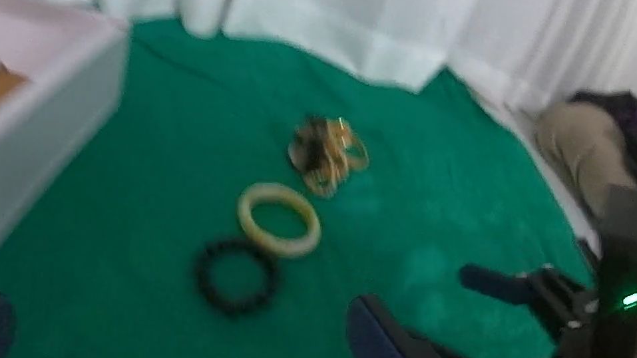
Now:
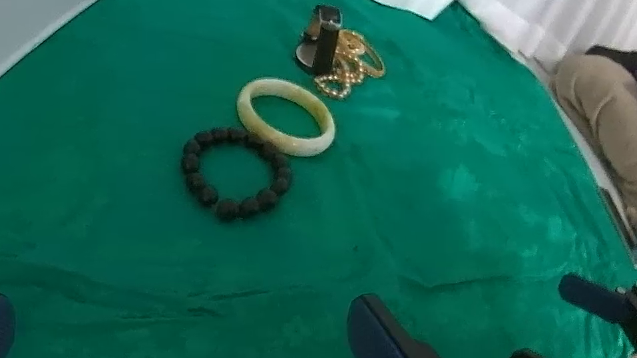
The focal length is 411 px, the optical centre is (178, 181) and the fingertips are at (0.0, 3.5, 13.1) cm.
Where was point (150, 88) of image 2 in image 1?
[166, 200]
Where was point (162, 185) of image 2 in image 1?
[178, 289]
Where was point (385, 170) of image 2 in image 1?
[365, 260]
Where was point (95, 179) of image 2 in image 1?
[127, 288]
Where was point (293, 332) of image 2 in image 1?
out of view
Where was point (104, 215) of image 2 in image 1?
[136, 317]
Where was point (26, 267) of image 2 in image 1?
out of view
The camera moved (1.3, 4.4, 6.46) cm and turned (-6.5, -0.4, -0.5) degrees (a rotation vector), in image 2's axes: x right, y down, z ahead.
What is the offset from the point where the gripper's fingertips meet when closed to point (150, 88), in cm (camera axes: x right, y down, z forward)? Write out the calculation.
In image 1: (166, 200)
Lens distortion: small
Corrected for the turn = (166, 200) rotated by (6.5, 0.4, 0.5) degrees = (169, 153)
Parallax in y = 153 − 88 = 65 px
Pixels from centre = 153 − 181 = -28 px
Depth = (focal length × move down − pixels from centre × move ahead) ÷ parallax = (411 × 4.4 − (-28) × 6.46) ÷ 65 = (1808.4 − (-180.88)) ÷ 65 = 1989.28 ÷ 65 = 30.6 cm
Right of the camera ≈ -2.1 cm
Down from the camera ≈ -7.1 cm
From the fingertips = (right, down, depth) − fingertips = (-2.1, -7.1, 30.6) − (0.0, 3.5, 13.1) = (-2.1, -10.6, 17.5) cm
Between the fingers? no
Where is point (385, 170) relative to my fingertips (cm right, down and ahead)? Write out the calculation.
In image 1: (365, 260)
Lens distortion: too large to triangulate
Depth by eye ≈ 29.0 cm
Right of the camera ≈ 16.1 cm
Down from the camera ≈ -0.9 cm
From the fingertips = (right, down, depth) − fingertips = (16.1, -0.9, 29.0) − (0.0, 3.5, 13.1) = (16.1, -4.4, 15.9) cm
Between the fingers? no
